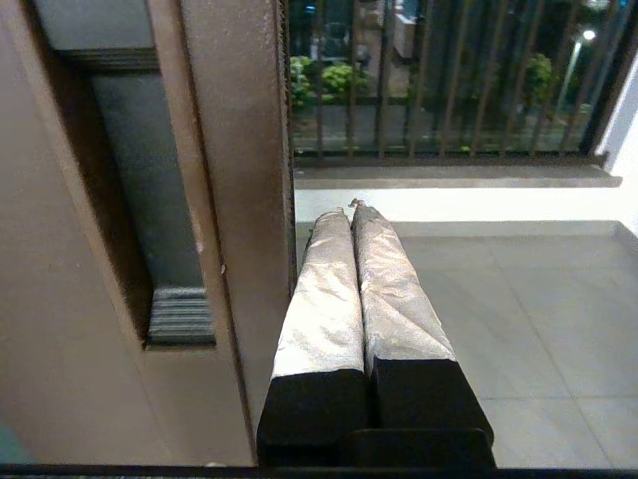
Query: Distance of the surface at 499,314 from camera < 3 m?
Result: Yep
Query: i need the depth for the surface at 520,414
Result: 1.14 m
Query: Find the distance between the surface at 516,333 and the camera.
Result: 1.35 m
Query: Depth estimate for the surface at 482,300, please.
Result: 1.46 m
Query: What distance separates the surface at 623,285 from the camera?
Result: 1.50 m
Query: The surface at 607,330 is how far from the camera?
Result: 1.35 m
